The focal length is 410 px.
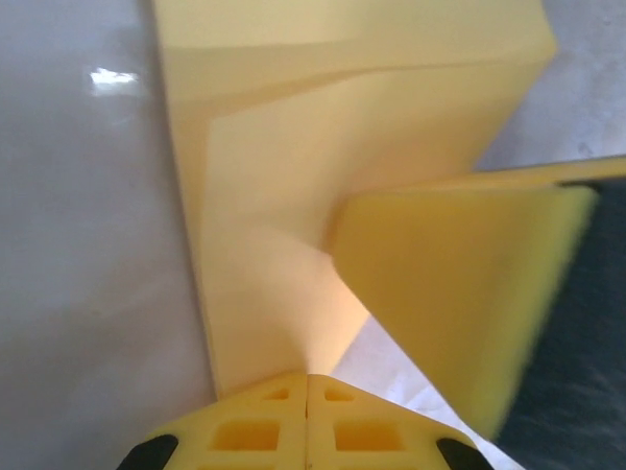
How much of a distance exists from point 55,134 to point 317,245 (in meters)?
0.05

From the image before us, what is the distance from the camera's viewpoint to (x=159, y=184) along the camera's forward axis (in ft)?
0.21

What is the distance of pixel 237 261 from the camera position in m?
0.08

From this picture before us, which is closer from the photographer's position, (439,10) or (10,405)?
(10,405)

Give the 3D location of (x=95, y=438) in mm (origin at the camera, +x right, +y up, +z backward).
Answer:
(-38, -36, -70)

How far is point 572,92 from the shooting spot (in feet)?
0.44

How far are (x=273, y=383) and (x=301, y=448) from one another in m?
0.02

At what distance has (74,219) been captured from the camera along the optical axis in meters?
0.06

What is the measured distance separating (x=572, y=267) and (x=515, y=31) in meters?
0.09

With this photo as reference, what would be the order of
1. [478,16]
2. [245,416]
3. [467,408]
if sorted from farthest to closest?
[478,16], [245,416], [467,408]

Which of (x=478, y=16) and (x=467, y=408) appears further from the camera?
(x=478, y=16)

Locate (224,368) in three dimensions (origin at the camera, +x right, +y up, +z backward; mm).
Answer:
(-18, -27, -83)

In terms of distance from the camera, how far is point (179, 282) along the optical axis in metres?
0.07

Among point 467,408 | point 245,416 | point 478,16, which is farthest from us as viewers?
point 478,16

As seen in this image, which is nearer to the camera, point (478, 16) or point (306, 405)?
point (306, 405)

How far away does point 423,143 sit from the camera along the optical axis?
100 millimetres

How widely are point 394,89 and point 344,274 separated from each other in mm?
41

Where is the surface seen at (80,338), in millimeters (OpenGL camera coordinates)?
(-37, -16, -63)

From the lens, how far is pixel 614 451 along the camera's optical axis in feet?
0.14

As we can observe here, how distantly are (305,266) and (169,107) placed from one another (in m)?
0.04

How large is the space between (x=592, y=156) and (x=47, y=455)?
193 mm

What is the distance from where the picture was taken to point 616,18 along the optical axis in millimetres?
137

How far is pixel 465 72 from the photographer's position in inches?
3.97
